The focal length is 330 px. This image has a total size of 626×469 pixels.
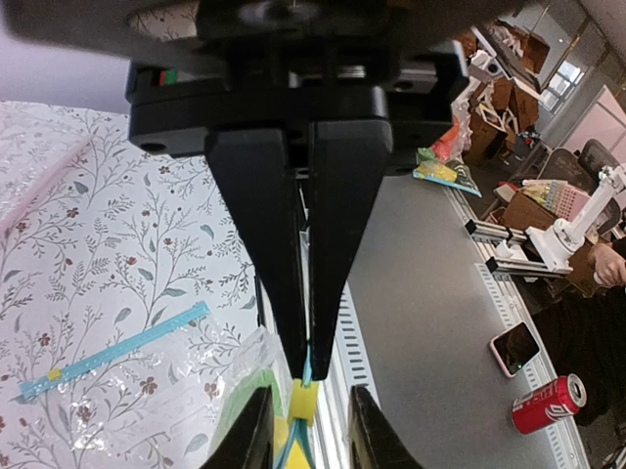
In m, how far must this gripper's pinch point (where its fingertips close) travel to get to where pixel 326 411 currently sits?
0.279

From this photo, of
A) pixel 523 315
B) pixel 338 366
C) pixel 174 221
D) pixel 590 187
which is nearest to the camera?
pixel 338 366

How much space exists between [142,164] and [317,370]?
48.4 centimetres

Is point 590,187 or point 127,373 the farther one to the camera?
point 590,187

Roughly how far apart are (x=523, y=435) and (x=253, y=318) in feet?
1.508

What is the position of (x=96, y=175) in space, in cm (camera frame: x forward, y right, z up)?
(42.2, -31.7, 8.1)

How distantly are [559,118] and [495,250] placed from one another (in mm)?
4784

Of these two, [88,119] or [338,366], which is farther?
[88,119]

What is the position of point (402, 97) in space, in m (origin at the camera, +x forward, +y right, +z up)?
(0.095, 0.029, 0.041)

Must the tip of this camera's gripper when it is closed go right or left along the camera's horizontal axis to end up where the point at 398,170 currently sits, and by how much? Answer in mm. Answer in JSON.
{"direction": "right", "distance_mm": 36}

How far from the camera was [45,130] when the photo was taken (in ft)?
1.420

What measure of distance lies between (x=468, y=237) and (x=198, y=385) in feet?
2.067

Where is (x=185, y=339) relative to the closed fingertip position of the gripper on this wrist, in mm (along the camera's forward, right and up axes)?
(234, -134, -66)

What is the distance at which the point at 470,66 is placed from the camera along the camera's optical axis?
65.3 centimetres

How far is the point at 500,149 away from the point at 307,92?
4.266 metres

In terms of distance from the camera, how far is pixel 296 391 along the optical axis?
9.0cm

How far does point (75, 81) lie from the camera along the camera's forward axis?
0.512m

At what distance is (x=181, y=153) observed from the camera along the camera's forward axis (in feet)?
0.314

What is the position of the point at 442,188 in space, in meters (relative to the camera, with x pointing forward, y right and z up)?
(0.817, 0.345, 0.109)

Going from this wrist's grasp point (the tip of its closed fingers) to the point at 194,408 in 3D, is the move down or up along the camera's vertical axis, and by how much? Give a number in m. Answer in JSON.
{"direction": "down", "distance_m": 0.124}

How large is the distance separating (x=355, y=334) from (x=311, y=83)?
383 mm

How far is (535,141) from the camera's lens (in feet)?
13.671

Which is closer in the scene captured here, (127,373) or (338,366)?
(127,373)

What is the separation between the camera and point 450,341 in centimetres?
46.6

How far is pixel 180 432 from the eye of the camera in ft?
0.854

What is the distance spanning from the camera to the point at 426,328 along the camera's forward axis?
0.468 meters

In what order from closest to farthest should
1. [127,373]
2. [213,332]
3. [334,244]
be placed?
[334,244] → [127,373] → [213,332]
